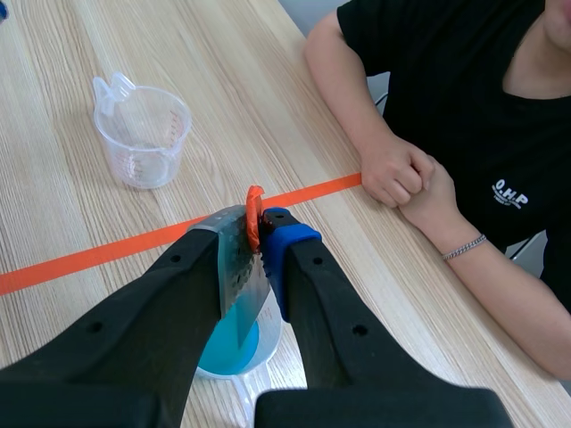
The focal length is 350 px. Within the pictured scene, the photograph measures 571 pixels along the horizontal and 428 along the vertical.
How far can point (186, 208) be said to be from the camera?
0.42m

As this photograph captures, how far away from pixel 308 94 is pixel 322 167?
15.7 cm

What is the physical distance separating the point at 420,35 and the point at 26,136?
0.55 meters

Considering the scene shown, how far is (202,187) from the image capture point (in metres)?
0.44

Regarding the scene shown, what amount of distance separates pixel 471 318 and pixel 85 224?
0.50 metres

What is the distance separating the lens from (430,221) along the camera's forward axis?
0.51 meters

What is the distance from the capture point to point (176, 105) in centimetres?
38.8

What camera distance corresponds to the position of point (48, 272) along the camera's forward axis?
13.12 inches

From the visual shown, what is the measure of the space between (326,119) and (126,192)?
1.117 ft

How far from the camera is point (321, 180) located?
1.690 feet

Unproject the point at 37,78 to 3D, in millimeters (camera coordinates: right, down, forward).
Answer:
(-323, -172, 440)

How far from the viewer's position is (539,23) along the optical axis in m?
0.43

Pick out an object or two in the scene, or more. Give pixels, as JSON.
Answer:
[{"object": "metal plate", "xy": [238, 272]}]

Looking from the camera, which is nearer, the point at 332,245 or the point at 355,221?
the point at 332,245

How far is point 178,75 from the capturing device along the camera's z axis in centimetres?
52.7

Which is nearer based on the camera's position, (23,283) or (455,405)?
(455,405)

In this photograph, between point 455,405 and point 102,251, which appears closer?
point 455,405

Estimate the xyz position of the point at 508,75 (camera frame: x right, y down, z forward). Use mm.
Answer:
(293, -184, 464)
